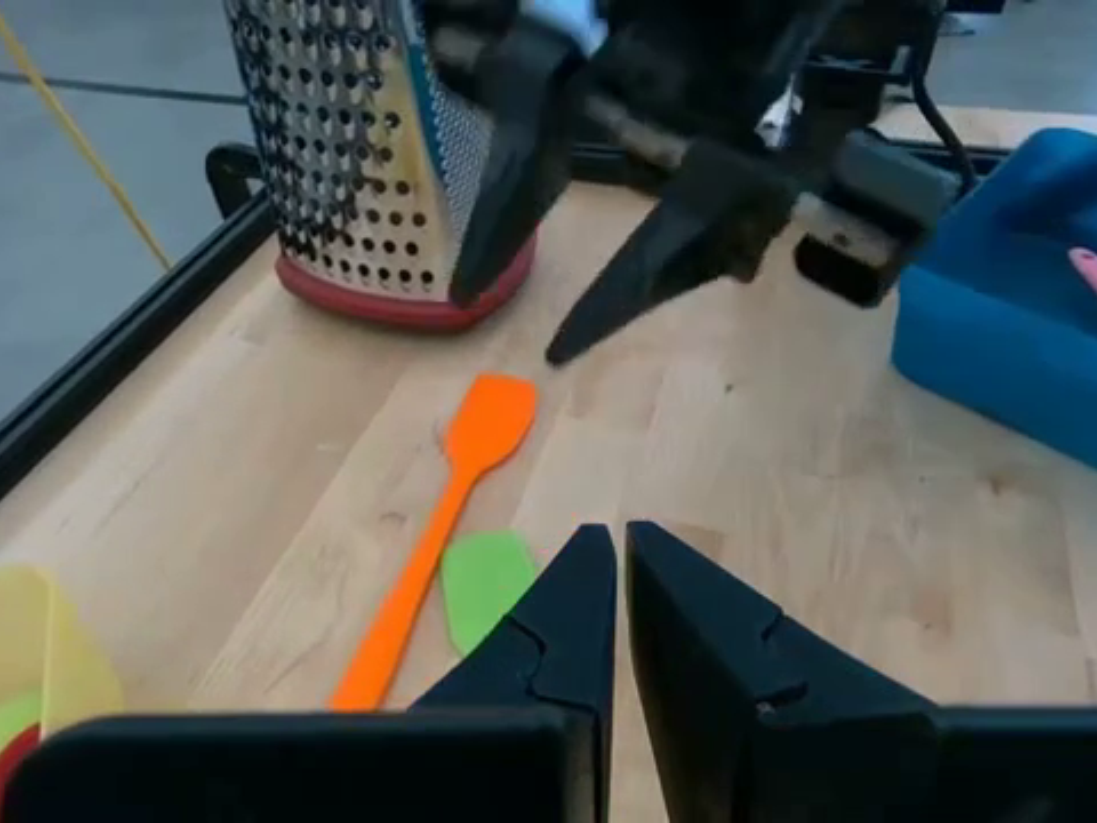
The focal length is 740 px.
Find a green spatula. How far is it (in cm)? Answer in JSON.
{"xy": [485, 581], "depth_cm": 32.1}
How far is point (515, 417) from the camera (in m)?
0.385
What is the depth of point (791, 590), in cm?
30.8
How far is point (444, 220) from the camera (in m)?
0.388
